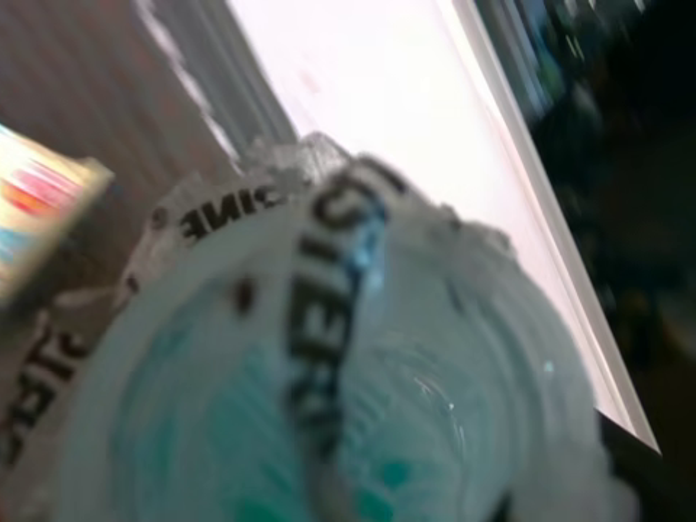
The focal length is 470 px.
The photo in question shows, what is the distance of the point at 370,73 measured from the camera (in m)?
0.54

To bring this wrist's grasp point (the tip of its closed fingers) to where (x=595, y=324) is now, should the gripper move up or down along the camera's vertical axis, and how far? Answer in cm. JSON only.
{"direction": "down", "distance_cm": 5.0}

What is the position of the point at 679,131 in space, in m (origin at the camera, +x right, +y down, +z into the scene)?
(1.715, -0.674, 2.284)

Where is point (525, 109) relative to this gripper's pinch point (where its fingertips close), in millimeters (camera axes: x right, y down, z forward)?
(196, -207, 427)

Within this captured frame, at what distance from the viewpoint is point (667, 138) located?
230.0 cm

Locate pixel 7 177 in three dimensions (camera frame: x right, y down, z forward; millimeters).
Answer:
(-267, -66, 393)

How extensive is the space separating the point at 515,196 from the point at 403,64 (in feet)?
0.66

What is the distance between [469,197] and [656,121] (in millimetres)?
2345

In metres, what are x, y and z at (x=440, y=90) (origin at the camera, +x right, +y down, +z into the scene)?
(0.104, -0.191, 0.521)

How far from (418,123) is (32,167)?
0.38 m

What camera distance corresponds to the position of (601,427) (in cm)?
7.6

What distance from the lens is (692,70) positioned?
2.21 metres

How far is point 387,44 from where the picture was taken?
0.52 metres

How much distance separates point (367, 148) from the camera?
0.58 meters

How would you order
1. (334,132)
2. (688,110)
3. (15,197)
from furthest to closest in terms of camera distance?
(688,110) → (334,132) → (15,197)

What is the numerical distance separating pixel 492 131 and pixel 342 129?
178 millimetres

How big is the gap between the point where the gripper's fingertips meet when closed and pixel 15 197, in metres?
0.41

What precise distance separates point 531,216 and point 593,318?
0.17m

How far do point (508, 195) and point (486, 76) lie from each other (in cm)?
13.9

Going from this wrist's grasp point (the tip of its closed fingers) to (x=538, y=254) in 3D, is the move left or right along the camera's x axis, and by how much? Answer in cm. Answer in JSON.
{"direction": "right", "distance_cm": 23.3}

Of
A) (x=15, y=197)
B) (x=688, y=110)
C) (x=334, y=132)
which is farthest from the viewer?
(x=688, y=110)

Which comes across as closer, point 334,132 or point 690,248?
point 334,132

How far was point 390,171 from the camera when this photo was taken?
58.5 cm

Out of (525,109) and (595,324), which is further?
(595,324)

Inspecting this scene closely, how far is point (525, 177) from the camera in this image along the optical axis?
1.763ft

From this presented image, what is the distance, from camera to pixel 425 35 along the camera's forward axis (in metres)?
0.50

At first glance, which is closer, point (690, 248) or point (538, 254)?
point (538, 254)
